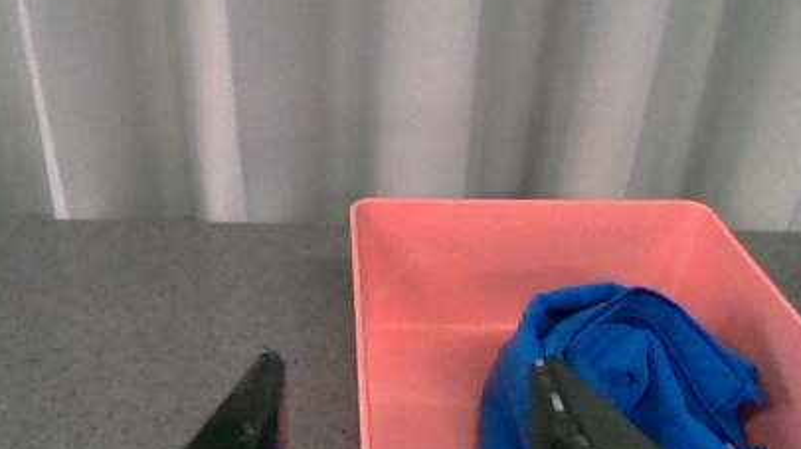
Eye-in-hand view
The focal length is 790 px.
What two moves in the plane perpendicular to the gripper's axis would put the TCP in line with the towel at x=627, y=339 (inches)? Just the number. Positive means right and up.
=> (6.4, -8.7)
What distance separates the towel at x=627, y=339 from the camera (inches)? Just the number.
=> 17.5
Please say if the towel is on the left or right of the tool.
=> right
